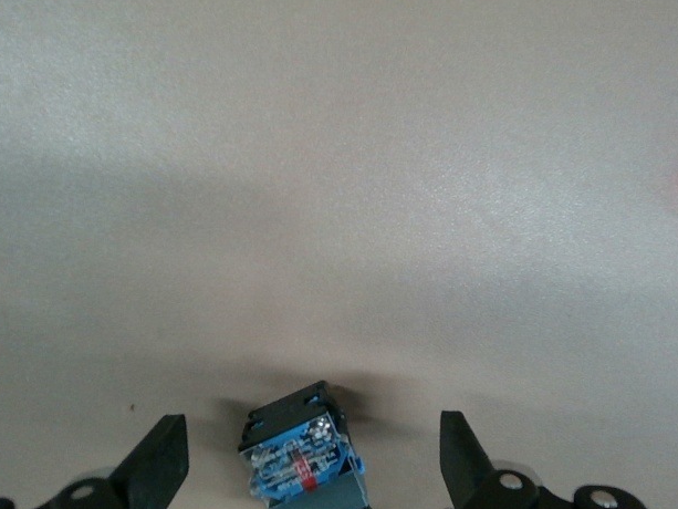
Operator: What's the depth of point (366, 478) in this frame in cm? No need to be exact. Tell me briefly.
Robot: Point (366, 478) has a depth from the camera of 18cm.
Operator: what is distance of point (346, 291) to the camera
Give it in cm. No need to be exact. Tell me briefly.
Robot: Measured from the camera, point (346, 291) is 17cm away.
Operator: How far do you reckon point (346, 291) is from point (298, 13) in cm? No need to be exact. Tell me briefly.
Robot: The Euclidean distance from point (346, 291) to point (298, 13) measures 10cm.
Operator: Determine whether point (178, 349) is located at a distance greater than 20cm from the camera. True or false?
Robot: false
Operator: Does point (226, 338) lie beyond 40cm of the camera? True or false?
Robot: false
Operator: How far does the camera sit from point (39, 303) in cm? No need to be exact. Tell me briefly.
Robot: Point (39, 303) lies at roughly 16cm from the camera.
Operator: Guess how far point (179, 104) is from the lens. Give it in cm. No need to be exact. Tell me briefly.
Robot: The estimated depth of point (179, 104) from the camera is 15cm.
